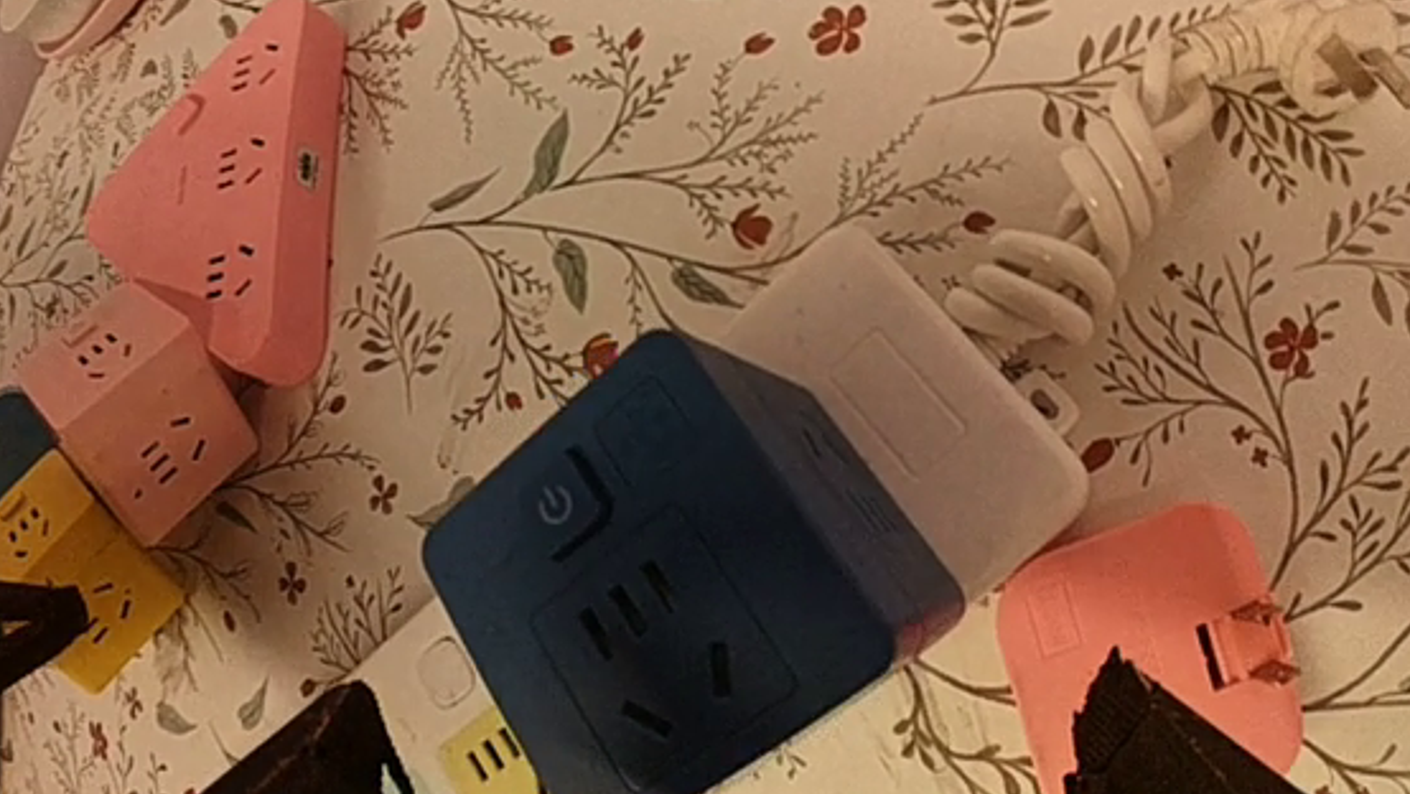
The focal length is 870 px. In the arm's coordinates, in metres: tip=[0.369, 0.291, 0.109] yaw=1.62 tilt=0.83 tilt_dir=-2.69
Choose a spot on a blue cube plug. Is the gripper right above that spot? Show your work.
Blue cube plug: pixel (683, 576)
Going straight down, the gripper lands at: (768, 721)
Gap right in the picture ≈ -0.011 m
Gap up in the picture ≈ 0.019 m
Picture right, in the arm's axes = (cos(yaw), sin(yaw)) = (cos(1.62), sin(1.62)) = (-0.049, 0.999)
Picture up, in the arm's axes = (-sin(yaw), cos(yaw)) = (-0.999, -0.049)
Move = gap right × picture right + gap up × picture up = -0.011 × (-0.049, 0.999) + 0.019 × (-0.999, -0.049) = (-0.018, -0.012) m
Target = tip + move = (0.369, 0.291) + (-0.018, -0.012) = (0.351, 0.279) m
Length of the move = √((-0.018)² + (-0.012)²) = 0.022 m
Lined up (within 0.02 m)? 0.022 ≥ 0.02, so no
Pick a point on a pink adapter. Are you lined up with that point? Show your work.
Pink adapter: pixel (1169, 589)
Going straight down, the gripper lands at: (768, 721)
Gap right in the picture ≈ 0.058 m
Gap up in the picture ≈ 0.009 m
Picture right, in the arm's axes = (cos(yaw), sin(yaw)) = (cos(1.62), sin(1.62)) = (-0.049, 0.999)
Picture up, in the arm's axes = (-sin(yaw), cos(yaw)) = (-0.999, -0.049)
Move = gap right × picture right + gap up × picture up = 0.058 × (-0.049, 0.999) + 0.009 × (-0.999, -0.049) = (-0.012, 0.058) m
Target = tip + move = (0.369, 0.291) + (-0.012, 0.058) = (0.357, 0.349) m
Length of the move = √((-0.012)² + 0.058²) = 0.059 m
Lined up (within 0.02 m)? 0.059 ≥ 0.02, so no
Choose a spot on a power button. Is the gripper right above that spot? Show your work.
Power button: pixel (571, 507)
Going straight down, the gripper lands at: (768, 721)
Gap right in the picture ≈ -0.028 m
Gap up in the picture ≈ 0.028 m
Picture right, in the arm's axes = (cos(yaw), sin(yaw)) = (cos(1.62), sin(1.62)) = (-0.049, 0.999)
Picture up, in the arm's axes = (-sin(yaw), cos(yaw)) = (-0.999, -0.049)
Move = gap right × picture right + gap up × picture up = -0.028 × (-0.049, 0.999) + 0.028 × (-0.999, -0.049) = (-0.027, -0.029) m
Target = tip + move = (0.369, 0.291) + (-0.027, -0.029) = (0.342, 0.262) m
Length of the move = √((-0.027)² + (-0.029)²) = 0.040 m
Lined up (within 0.02 m)? 0.040 ≥ 0.02, so no
